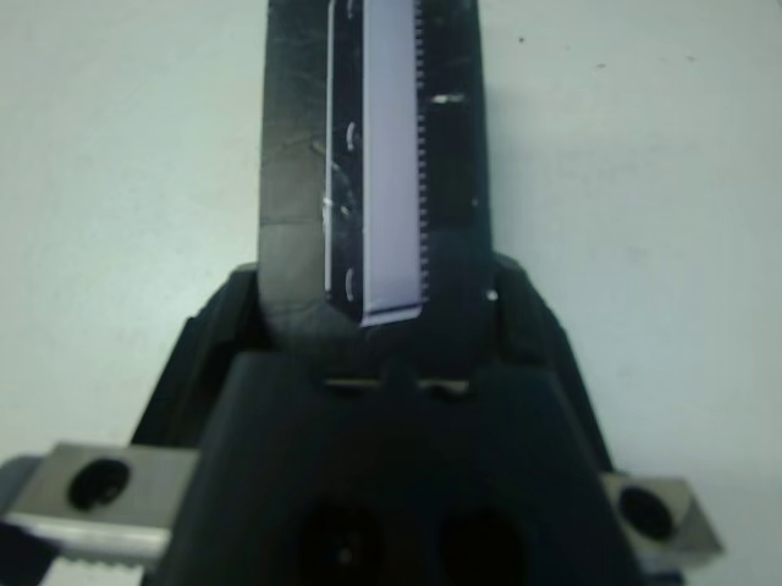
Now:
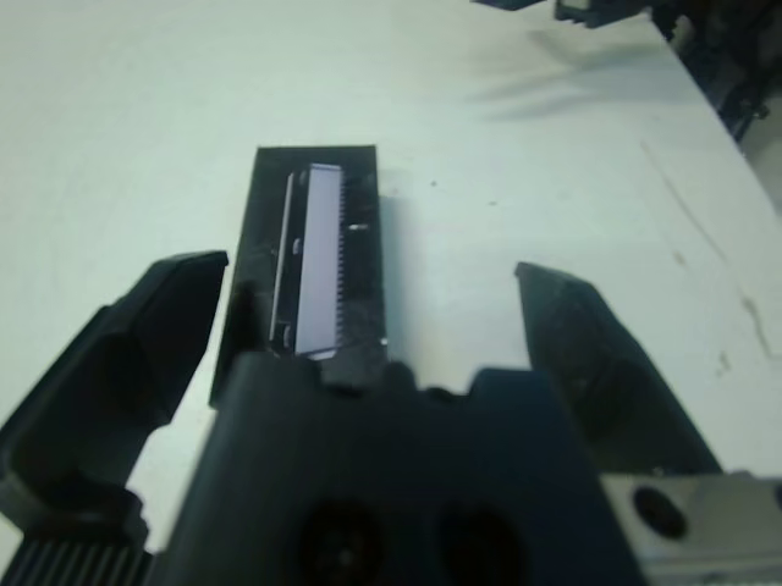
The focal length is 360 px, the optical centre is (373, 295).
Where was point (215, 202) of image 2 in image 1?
[230, 70]
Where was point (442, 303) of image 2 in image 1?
[540, 201]
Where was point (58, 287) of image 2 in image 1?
[49, 188]
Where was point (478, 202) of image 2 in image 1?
[584, 63]
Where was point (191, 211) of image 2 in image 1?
[200, 84]
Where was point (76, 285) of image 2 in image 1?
[70, 184]
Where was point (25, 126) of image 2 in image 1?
out of view
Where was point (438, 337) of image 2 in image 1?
[534, 245]
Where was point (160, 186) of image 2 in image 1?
[158, 52]
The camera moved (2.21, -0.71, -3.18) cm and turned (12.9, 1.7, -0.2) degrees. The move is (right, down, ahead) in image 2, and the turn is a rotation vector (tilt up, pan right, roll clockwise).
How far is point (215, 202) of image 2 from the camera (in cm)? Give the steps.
Same point in image 1: (230, 70)
Lens distortion: small
Without the rotation = (230, 70) rotated by (-12.9, -1.7, 0.2) degrees = (234, 168)
Disparity in y = 168 - 202 = -34 px
Pixels from centre = 168 - 295 = -127 px
Depth = (focal length * move down - pixels from centre * move ahead) / disparity = (360 * (-0.71) - (-127) * (-3.18)) / (-34) = (-255.6 - 403.86) / (-34) = -659.46 / (-34) = 19.4 cm
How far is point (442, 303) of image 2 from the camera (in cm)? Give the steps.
Same point in image 1: (540, 201)
Lens distortion: small
Without the rotation = (540, 201) rotated by (-12.9, -1.7, 0.2) degrees = (522, 285)
Disparity in x = 522 - 442 = 80 px
Pixels from centre = 522 - 373 = 149 px
Depth = (focal length * move right - pixels from centre * move ahead) / disparity = (360 * 2.21 - 149 * (-3.18)) / 80 = (795.6 - (-473.82)) / 80 = 1269.42 / 80 = 15.9 cm
